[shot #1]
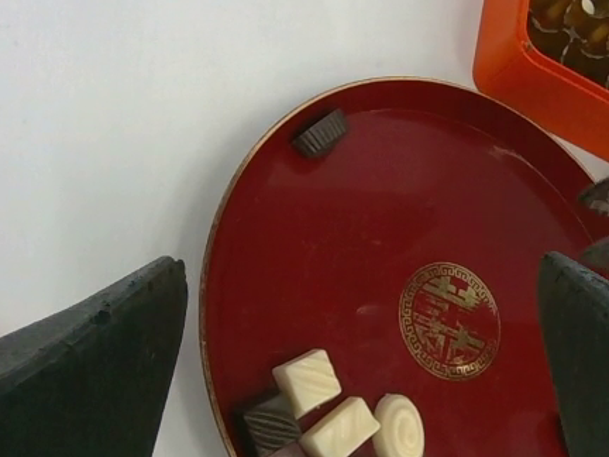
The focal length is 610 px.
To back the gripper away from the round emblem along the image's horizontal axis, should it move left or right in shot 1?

left

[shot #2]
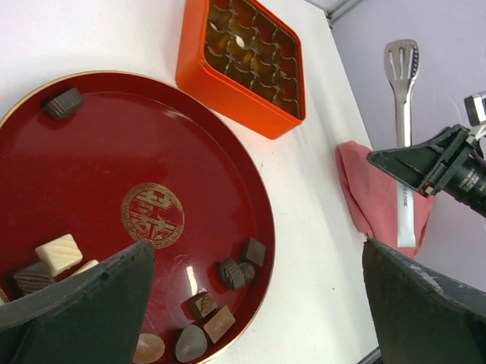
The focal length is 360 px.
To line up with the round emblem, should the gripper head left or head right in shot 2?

left

